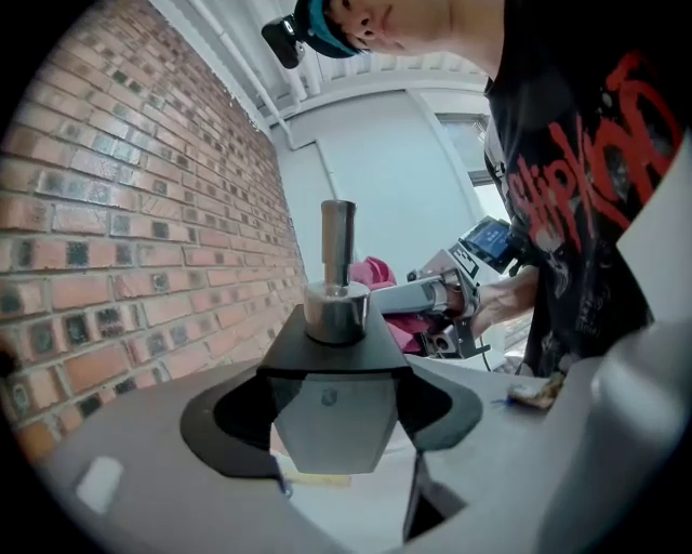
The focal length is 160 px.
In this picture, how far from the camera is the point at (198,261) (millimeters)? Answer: I'd estimate 351mm.
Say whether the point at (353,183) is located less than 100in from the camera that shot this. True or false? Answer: True
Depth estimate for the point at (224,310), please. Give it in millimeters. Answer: It's about 404mm away.
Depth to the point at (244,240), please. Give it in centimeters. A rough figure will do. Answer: 58cm from the camera.
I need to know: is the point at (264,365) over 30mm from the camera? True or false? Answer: True
